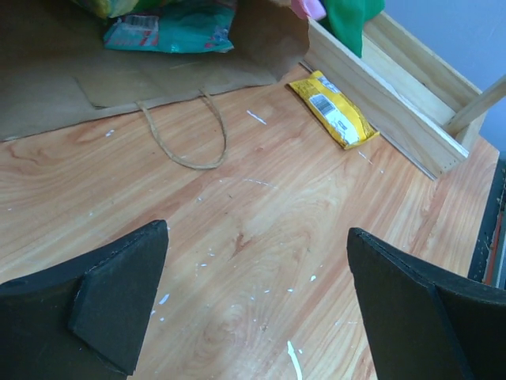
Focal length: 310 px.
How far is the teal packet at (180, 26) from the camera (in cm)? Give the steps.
Actual size ~ 12.3 cm
Edges: (111, 26), (229, 26)
Size in pixels = 229 - 111 = 118 px
Depth = focal length * actual size / size in pixels = 310 * 12.3 / 118 = 32.3 cm
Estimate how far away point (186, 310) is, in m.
0.217
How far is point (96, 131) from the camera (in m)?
0.264
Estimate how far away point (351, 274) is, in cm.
28.6
